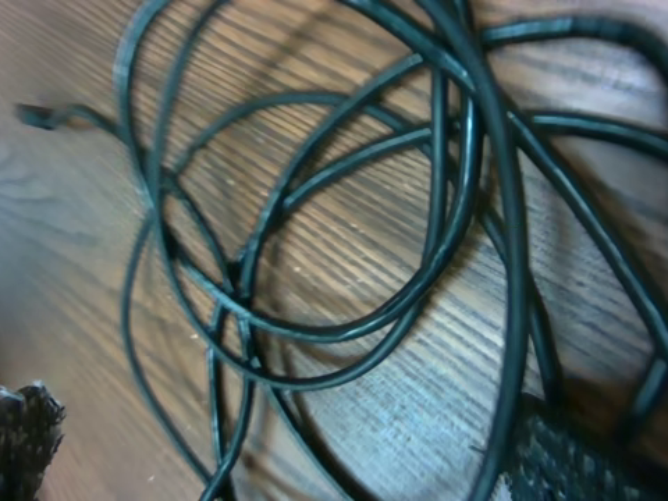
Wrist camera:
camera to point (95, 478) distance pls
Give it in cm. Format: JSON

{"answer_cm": 23.6}

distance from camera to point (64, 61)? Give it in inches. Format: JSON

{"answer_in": 8.6}

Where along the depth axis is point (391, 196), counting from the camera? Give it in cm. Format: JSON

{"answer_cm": 12.8}

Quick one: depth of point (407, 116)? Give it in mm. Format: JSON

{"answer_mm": 123}

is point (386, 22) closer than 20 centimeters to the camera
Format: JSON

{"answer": true}

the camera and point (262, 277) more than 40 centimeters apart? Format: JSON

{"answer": false}

